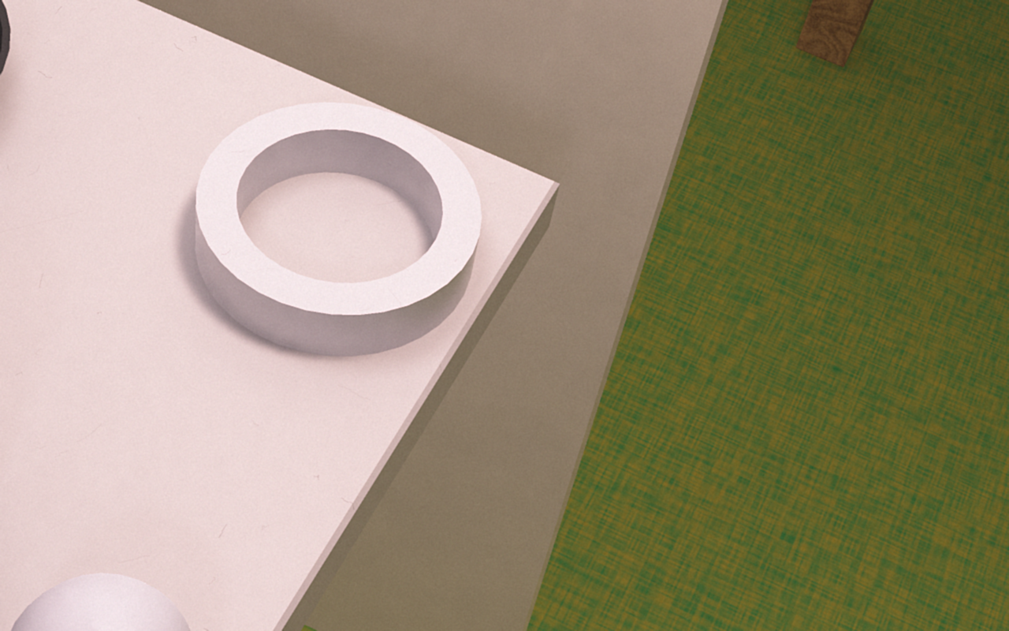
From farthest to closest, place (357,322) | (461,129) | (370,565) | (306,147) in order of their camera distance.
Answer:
(370,565)
(461,129)
(306,147)
(357,322)

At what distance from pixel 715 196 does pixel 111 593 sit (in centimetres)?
144.6

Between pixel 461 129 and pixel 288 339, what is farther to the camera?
pixel 461 129

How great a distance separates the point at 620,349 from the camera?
5.720 feet

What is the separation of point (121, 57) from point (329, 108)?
9.7 centimetres

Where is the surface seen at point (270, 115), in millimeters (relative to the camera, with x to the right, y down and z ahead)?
(-89, -76, 674)

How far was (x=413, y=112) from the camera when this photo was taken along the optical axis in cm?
101.7

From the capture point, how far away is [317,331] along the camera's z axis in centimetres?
62.6

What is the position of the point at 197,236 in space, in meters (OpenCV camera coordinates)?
(-0.112, -0.029, 0.645)

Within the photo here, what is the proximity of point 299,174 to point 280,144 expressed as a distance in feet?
0.07

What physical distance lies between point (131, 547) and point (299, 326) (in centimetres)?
10.0

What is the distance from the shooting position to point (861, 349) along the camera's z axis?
5.872 feet

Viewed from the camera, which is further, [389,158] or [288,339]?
[389,158]

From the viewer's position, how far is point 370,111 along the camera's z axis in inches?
26.89

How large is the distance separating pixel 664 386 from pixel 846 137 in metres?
0.44

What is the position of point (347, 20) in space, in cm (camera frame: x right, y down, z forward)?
(-8.8, -16.5, 98.9)

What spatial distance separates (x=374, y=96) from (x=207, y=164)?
377 millimetres

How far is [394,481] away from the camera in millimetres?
1293

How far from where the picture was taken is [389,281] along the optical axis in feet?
2.07

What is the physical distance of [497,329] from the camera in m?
1.12

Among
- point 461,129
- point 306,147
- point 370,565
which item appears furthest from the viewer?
point 370,565

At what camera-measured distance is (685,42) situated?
0.90 meters

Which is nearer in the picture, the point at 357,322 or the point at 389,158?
the point at 357,322
